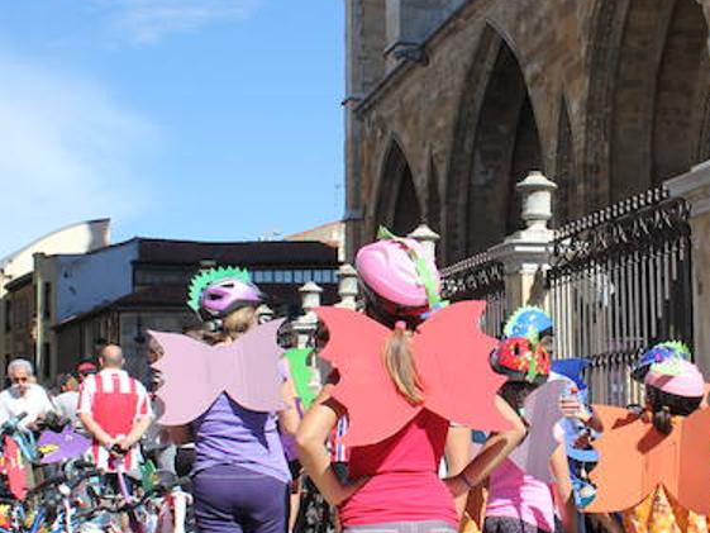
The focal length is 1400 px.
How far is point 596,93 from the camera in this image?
2088cm

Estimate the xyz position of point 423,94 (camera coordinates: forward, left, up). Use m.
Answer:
(29.76, -1.46, 3.63)

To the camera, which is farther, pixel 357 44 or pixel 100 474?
pixel 357 44

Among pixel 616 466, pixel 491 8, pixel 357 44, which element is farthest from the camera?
pixel 357 44

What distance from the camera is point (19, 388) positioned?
1385 centimetres

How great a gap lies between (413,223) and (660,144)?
13.6 metres

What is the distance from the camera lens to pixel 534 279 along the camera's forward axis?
15.1m

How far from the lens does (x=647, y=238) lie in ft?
40.0

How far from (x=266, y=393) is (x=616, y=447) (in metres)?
1.47

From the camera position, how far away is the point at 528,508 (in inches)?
225

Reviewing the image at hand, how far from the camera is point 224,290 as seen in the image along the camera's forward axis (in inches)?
233

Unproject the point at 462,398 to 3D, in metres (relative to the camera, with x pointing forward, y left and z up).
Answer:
(4.11, -0.32, -0.39)

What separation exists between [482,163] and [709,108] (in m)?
7.66

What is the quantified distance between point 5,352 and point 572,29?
59.0 meters

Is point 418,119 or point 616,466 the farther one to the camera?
point 418,119

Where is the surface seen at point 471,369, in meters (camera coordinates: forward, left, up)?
(4.16, -0.35, -0.31)

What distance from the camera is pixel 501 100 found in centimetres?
2721

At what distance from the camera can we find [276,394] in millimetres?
5721

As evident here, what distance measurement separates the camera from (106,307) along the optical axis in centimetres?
5538

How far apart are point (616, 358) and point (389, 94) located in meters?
19.6

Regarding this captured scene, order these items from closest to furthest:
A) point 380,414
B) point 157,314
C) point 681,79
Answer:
point 380,414 → point 681,79 → point 157,314

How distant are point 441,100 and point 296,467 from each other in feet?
63.7
